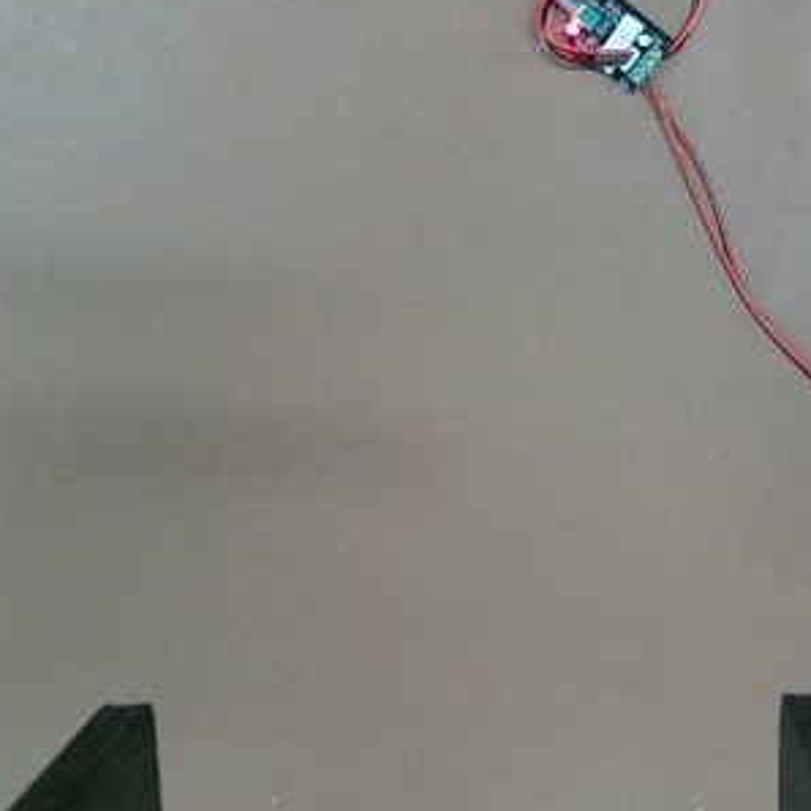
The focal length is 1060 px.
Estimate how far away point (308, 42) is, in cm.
55.6
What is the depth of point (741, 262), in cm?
57.3
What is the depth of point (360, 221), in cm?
57.1
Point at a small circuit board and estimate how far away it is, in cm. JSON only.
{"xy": [608, 25], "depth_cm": 54.4}
